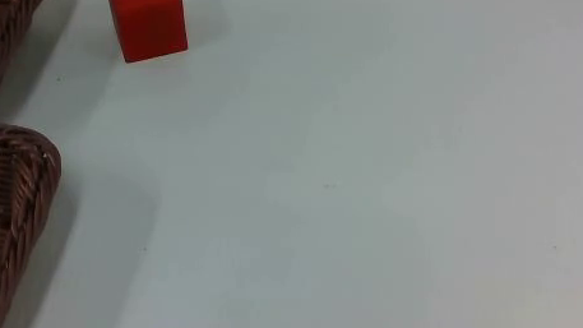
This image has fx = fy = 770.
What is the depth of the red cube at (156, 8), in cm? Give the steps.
Actual span ≈ 5.1 cm
Endpoints: (112, 18), (182, 3)
Apparent span = √((182 − 112)² + (18 − 3)²) = 72 px
Distance = focal length × actual span ÷ apparent span = 770 × 5.1 ÷ 72 = 54.5 cm
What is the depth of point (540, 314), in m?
0.429
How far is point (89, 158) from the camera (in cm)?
52.2
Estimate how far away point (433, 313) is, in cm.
43.2
